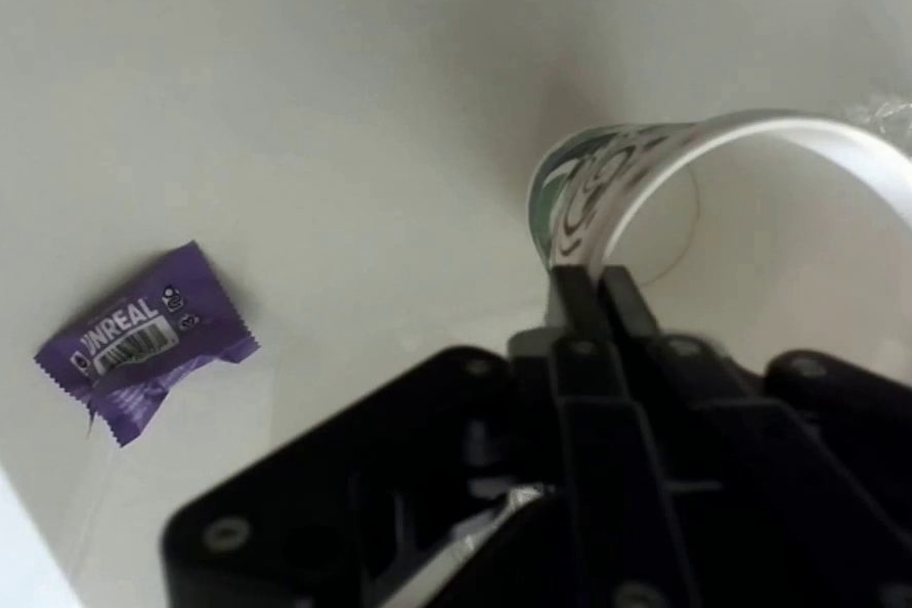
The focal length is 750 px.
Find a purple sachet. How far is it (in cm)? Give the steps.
Location: (168, 328)
Endpoints: (78, 398), (225, 292)
Span in the image = √((225 − 78)² + (398 − 292)²) = 181 px
Real span ≈ 6.8 cm
Depth = focal length × real span / span in the image = 750 × 6.8 / 181 = 28.2 cm
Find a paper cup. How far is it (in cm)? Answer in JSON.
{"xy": [768, 217], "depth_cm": 22.2}
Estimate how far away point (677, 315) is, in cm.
25.6
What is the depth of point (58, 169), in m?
0.263
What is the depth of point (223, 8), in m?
0.256
